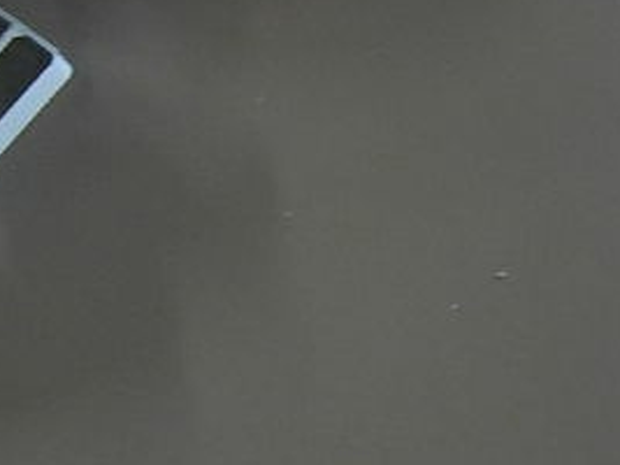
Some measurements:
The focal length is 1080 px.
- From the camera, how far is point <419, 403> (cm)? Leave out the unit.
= 41.1
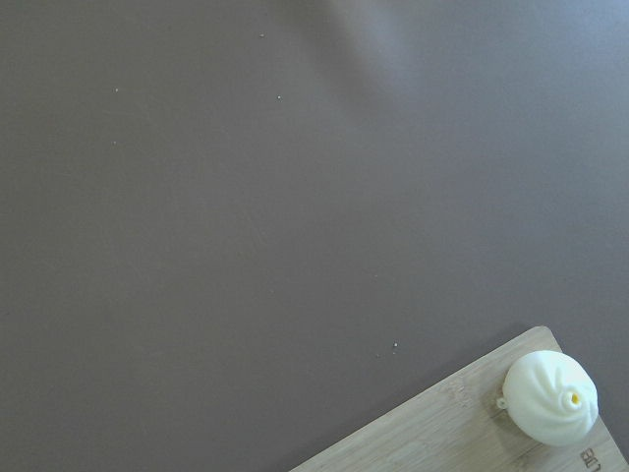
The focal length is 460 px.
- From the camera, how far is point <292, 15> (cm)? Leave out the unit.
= 38.6
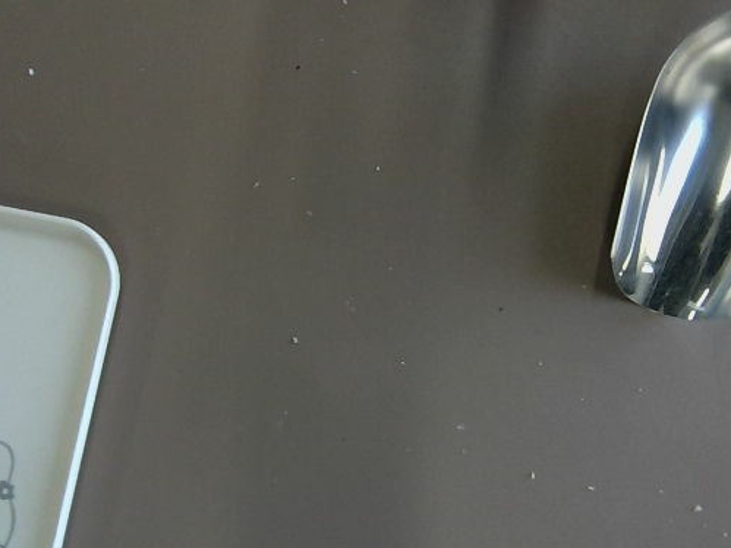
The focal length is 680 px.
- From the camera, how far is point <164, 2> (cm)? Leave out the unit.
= 37.3
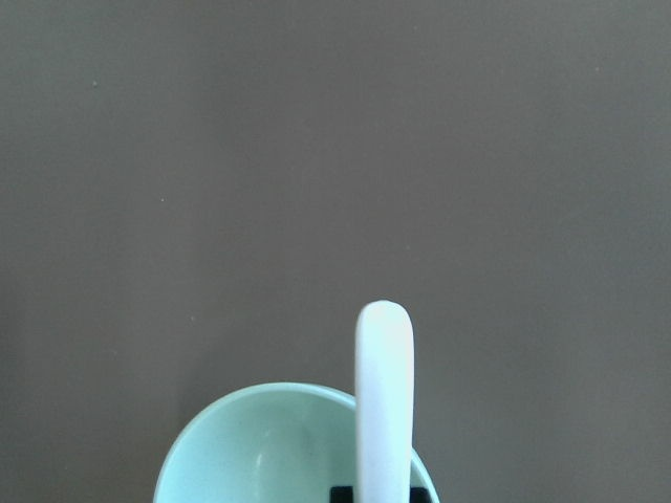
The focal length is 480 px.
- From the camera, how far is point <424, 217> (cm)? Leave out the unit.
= 25.5
